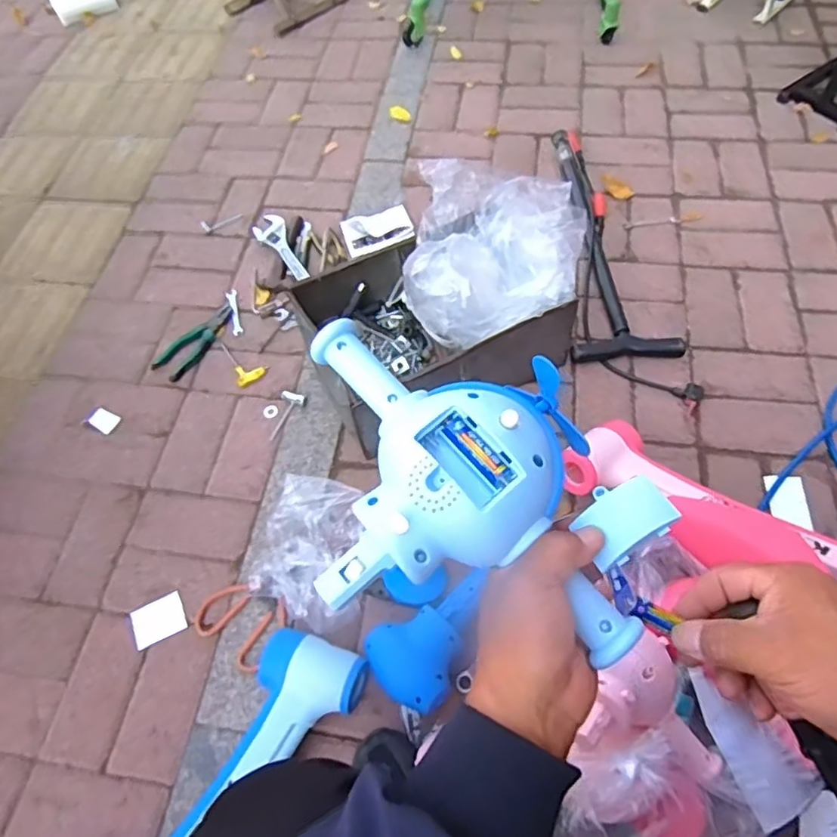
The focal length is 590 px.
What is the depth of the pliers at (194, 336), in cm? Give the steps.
Edges: (151, 370), (228, 304)
Real size across the view ≈ 19.5 cm
Size in the image = √((228 - 151)² + (370 - 304)²) = 101 px
Distance from the camera = focal length × real size / size in the image = 590 × 19.5 / 101 = 113.9 cm
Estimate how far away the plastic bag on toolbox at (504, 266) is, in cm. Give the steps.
Edges: (461, 159), (461, 350)
Real size across the view ≈ 30.7 cm
Size in the image = 350 - 159 = 191 px
Distance from the camera = focal length × real size / size in the image = 590 × 30.7 / 191 = 94.8 cm
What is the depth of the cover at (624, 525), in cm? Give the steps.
Edges: (594, 561), (674, 505)
Real size across the view ≈ 6.2 cm
Size in the image = √((674 - 594)² + (561 - 505)²) = 98 px
Distance from the camera = focal length × real size / size in the image = 590 × 6.2 / 98 = 37.3 cm
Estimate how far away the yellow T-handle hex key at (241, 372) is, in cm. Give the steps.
Edges: (221, 344), (266, 371)
Real size across the view ≈ 10.0 cm
Size in the image = √((266 - 221)² + (371 - 344)²) = 52 px
Distance from the camera = focal length × real size / size in the image = 590 × 10.0 / 52 = 113.5 cm
